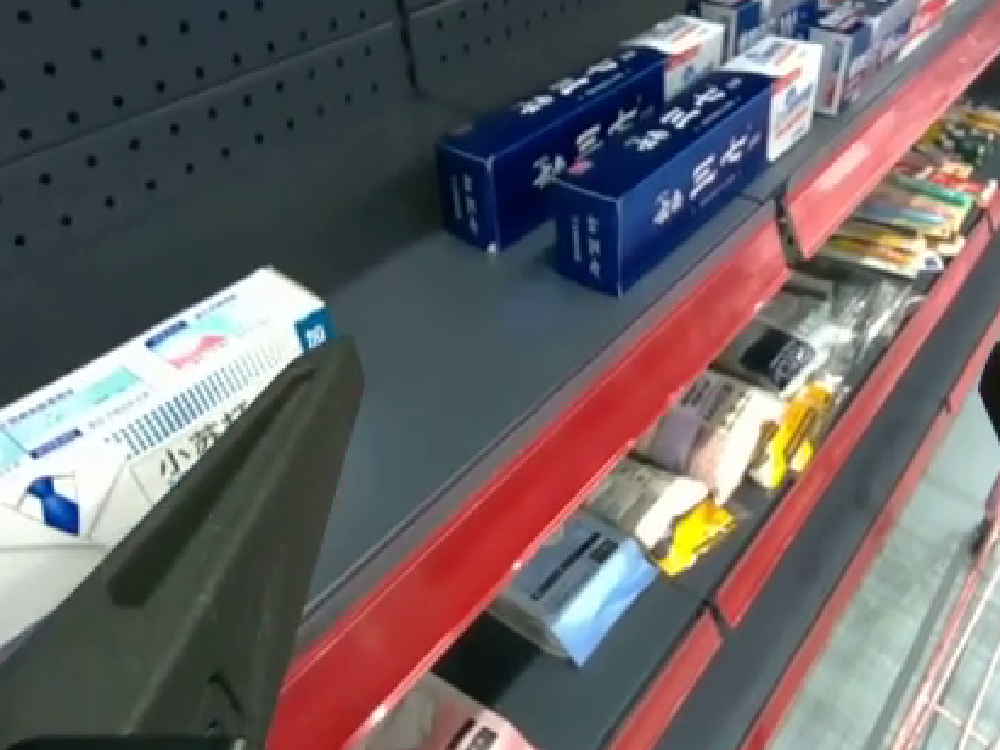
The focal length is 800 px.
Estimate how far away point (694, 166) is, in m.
0.407
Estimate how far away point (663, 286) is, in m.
0.403
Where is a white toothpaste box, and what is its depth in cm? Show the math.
Location: (782, 59)
Opposite edges: (764, 39), (807, 129)
Span in the image = √((807 − 764)² + (129 − 39)²) = 100 px
Physical span ≈ 6.2 cm
Depth = focal length × physical span ÷ span in the image = 800 × 6.2 ÷ 100 = 49.6 cm
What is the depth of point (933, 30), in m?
0.672
